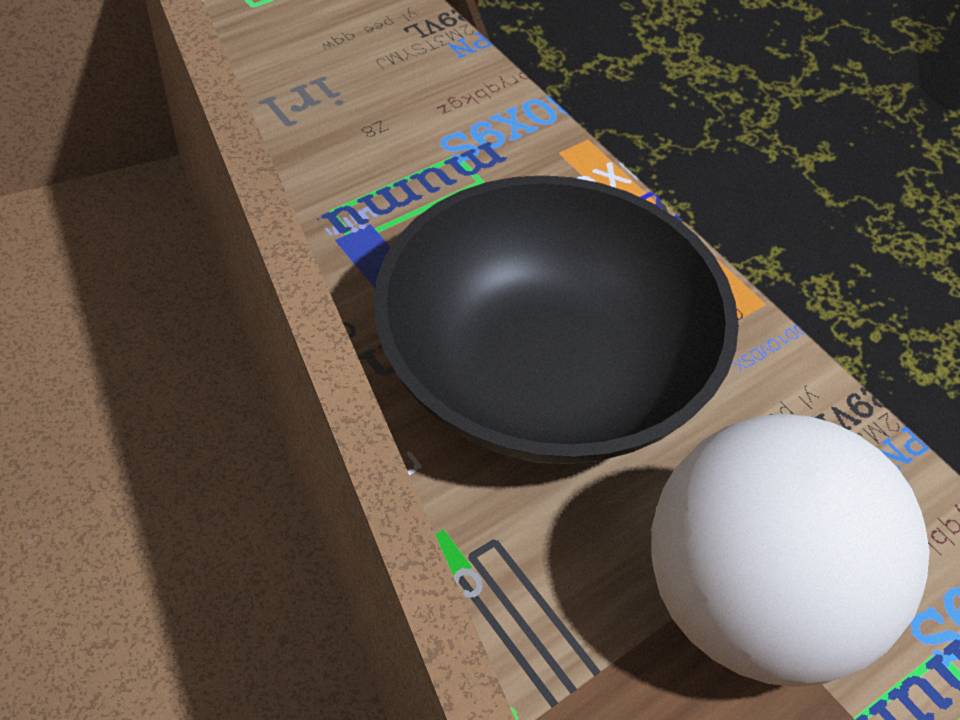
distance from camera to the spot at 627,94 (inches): 65.3
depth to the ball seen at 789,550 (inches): 7.9
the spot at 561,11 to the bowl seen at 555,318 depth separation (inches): 58.5
